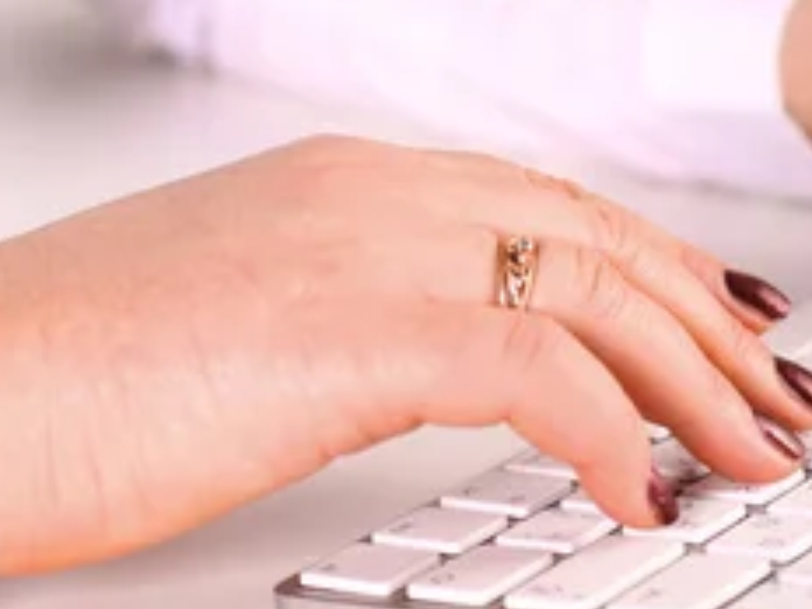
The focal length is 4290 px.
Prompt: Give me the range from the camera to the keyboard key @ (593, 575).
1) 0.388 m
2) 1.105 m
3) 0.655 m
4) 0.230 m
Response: 3) 0.655 m

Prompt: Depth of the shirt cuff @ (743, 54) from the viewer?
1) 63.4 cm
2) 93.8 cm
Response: 2) 93.8 cm

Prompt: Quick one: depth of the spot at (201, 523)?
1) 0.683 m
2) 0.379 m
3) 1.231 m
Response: 1) 0.683 m

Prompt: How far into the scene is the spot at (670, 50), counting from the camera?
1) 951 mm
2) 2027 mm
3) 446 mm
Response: 1) 951 mm

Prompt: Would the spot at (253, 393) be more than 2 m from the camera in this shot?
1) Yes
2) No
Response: 2) No

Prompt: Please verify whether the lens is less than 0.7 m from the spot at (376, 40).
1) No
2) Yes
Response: 1) No

